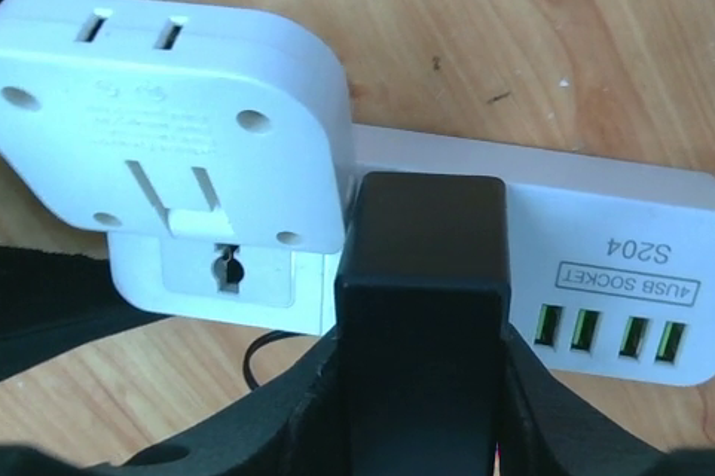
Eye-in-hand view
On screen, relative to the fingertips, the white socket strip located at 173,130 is higher.
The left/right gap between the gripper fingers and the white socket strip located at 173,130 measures 4.2 centimetres left.
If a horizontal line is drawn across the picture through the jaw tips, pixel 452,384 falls below it.
